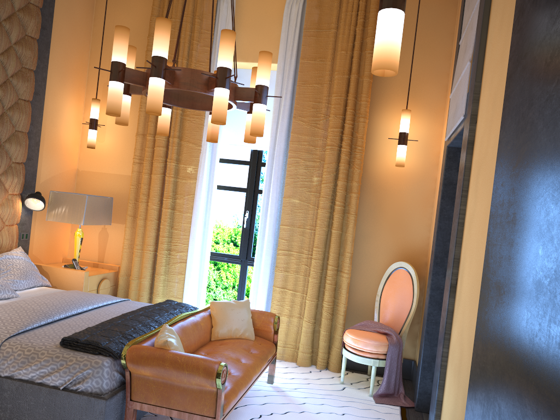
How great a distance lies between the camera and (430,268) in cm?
406

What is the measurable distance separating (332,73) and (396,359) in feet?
9.00

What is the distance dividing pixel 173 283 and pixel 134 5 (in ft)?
10.1

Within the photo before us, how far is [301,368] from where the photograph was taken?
4670mm

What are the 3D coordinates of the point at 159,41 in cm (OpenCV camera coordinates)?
(-67, -99, 269)

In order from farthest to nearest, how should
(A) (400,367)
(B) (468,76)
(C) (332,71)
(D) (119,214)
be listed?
(D) (119,214), (C) (332,71), (A) (400,367), (B) (468,76)

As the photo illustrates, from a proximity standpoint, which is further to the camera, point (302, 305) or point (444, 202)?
point (302, 305)

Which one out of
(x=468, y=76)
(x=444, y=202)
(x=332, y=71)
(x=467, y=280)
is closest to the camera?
(x=467, y=280)

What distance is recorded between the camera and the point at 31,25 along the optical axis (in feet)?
14.6

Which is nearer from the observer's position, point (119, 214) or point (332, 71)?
point (332, 71)

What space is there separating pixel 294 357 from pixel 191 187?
79.7 inches

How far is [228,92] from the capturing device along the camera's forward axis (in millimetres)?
2793

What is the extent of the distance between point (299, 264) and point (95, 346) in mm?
2375

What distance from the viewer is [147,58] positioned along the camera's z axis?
511 cm

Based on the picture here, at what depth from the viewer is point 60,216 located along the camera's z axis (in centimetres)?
475

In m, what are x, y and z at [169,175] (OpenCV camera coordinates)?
(-1.15, -0.47, 5.05)

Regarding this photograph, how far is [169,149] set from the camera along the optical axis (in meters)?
5.06

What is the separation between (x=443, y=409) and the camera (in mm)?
2829

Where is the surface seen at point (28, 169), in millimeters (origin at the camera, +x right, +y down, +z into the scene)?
(-2431, -487, 4690)

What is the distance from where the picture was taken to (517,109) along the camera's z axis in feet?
3.30

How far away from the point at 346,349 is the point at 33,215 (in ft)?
11.0

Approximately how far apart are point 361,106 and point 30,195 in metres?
3.26
